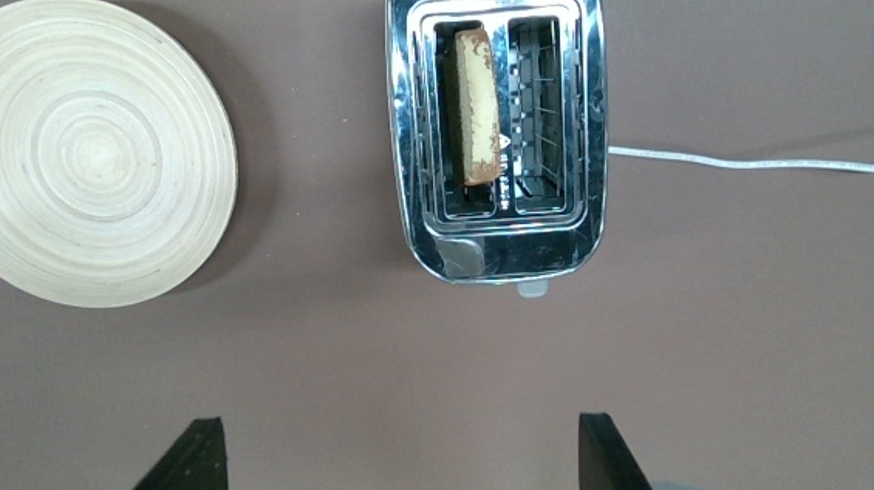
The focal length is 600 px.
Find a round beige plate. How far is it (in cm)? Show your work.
Pixel: (90, 158)
Edge pixels: (90, 0), (90, 306)
Span in pixels = 306 - 0 = 306 px
Actual span: about 30.3 cm
Depth = focal length * actual span / span in pixels = 600 * 30.3 / 306 = 59.4 cm
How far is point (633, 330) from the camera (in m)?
0.65
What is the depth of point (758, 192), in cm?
62.2
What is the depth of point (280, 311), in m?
0.65
